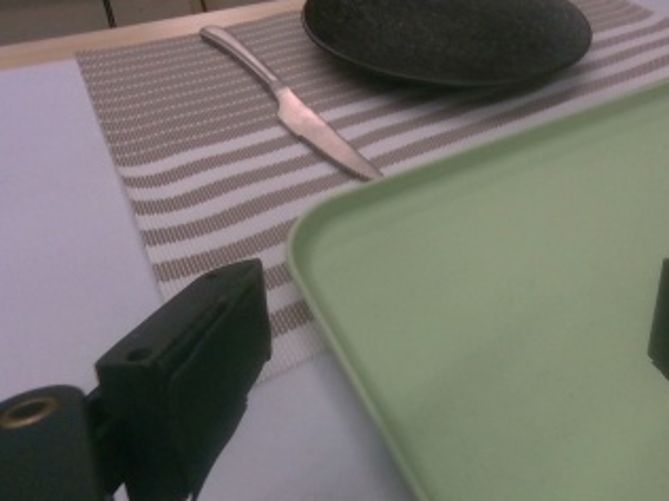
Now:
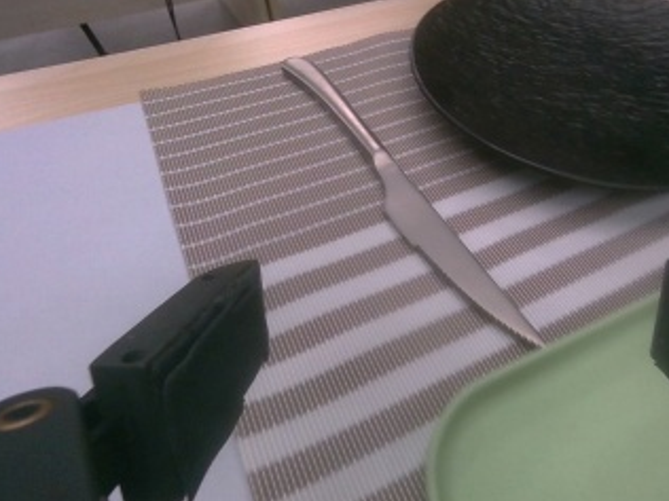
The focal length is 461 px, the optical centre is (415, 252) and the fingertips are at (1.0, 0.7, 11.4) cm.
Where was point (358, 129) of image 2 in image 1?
[260, 69]
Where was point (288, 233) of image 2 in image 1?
[199, 135]
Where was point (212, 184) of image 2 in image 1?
[137, 109]
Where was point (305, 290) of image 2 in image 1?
[208, 166]
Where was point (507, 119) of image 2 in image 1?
[378, 54]
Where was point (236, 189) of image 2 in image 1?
[156, 111]
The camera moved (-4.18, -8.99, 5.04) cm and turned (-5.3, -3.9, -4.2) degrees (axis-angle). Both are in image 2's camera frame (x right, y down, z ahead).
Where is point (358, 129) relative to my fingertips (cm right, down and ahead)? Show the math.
Same point in image 1: (260, 69)
Lens distortion: small
With the camera's turn undone = (260, 69) rotated by (5.3, 3.9, 4.2) degrees = (304, 12)
Parallax in y = 12 - 129 = -117 px
Pixels from centre = 12 - 252 = -240 px
Depth = (focal length * move down - pixels from centre * move ahead) / parallax = (461 * (-8.99) - (-240) * 5.04) / (-117) = (-4144.39 - (-1209.6)) / (-117) = -2934.79 / (-117) = 25.1 cm
Right of the camera = (x - centre x) * depth / focal length = (358 - 415) * 25.1 / 461 = -3.1 cm
Down from the camera = (y - centre y) * depth / focal length = (129 - 252) * 25.1 / 461 = -6.7 cm
Offset = (right, down, depth) - fingertips = (-3.1, -6.7, 25.1) - (1.0, 0.7, 11.4) = (-4.1, -7.4, 13.7) cm
Would closing now pinch that exact spot? no
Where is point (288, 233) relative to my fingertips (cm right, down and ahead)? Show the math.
Same point in image 1: (199, 135)
Lens distortion: small
With the camera's turn undone = (199, 135) rotated by (5.3, 3.9, 4.2) degrees = (241, 78)
Parallax in y = 78 - 233 = -155 px
Pixels from centre = 78 - 252 = -174 px
Depth = (focal length * move down - pixels from centre * move ahead) / parallax = (461 * (-8.99) - (-174) * 5.04) / (-155) = (-4144.39 - (-876.96)) / (-155) = -3267.43 / (-155) = 21.1 cm
Right of the camera = (x - centre x) * depth / focal length = (288 - 415) * 21.1 / 461 = -5.8 cm
Down from the camera = (y - centre y) * depth / focal length = (233 - 252) * 21.1 / 461 = -0.9 cm
Offset = (right, down, depth) - fingertips = (-5.8, -0.9, 21.1) - (1.0, 0.7, 11.4) = (-6.8, -1.6, 9.7) cm
Would closing now pinch that exact spot? no
